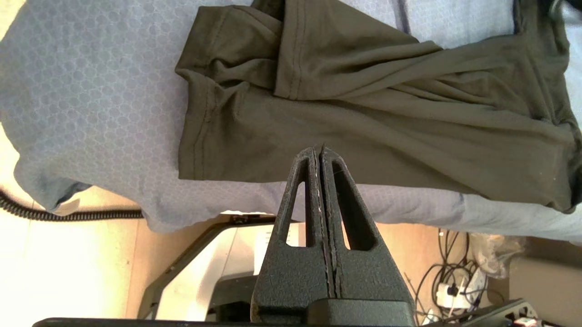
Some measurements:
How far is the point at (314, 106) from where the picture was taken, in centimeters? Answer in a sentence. The camera sees the point at (314, 106) at a depth of 23.6 centimetres.
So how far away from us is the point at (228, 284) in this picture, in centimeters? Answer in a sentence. Measured from the camera, the point at (228, 284) is 57.3 centimetres away.
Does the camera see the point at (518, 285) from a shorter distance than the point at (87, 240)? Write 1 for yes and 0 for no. 0
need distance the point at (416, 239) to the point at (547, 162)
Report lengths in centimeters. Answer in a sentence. The straight-line distance between the point at (416, 239) and the point at (547, 162) is 85.5 centimetres.
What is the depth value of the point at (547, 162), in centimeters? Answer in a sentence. The estimated depth of the point at (547, 162) from the camera is 42.2 centimetres.
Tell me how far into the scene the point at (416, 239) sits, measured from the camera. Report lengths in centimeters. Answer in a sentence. Along the camera's viewing axis, the point at (416, 239) is 120.9 centimetres out.
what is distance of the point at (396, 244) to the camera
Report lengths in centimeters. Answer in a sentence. From the viewpoint of this photo, the point at (396, 244) is 115.3 centimetres away.
